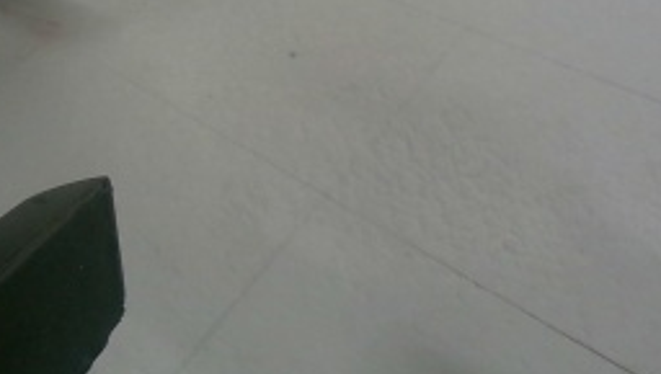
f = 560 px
### Which is at less depth: the surface at (244, 305) or the surface at (24, 217)? Answer in a sentence.
Of the surface at (244, 305) and the surface at (24, 217), the shallower in depth is the surface at (24, 217).

### How much distance lies between the surface at (246, 331) and the surface at (244, 305), point to point in inches? Answer in a sentence.
The vector from the surface at (246, 331) to the surface at (244, 305) has a length of 0.3 inches.

### ok so the surface at (104, 303) and the surface at (641, 266), which one is further away from the camera in this shot
Answer in a sentence.
Between the surface at (104, 303) and the surface at (641, 266), the greater distance from the camera belongs to the surface at (641, 266).

### How far from the camera would you say the surface at (548, 254) is in inches? Answer in a sentence.
In this image, the depth of the surface at (548, 254) is roughly 6.5 inches.

### Which is the more faraway one, the surface at (246, 331) or the surface at (58, 334)? Answer in a sentence.
Seen from the camera, of the surface at (246, 331) and the surface at (58, 334) the further one is the surface at (246, 331).

